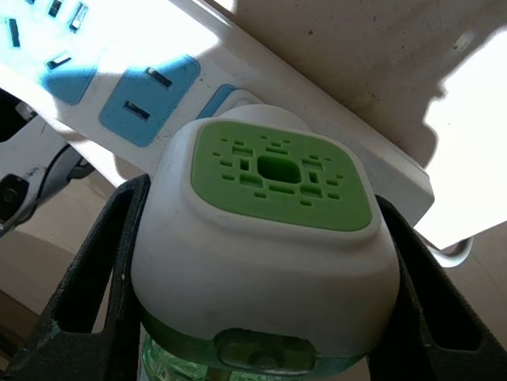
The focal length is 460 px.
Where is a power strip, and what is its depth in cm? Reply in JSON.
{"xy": [79, 30], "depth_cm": 14.3}
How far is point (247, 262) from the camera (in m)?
0.079
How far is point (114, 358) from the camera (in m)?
0.078
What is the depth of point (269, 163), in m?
0.098
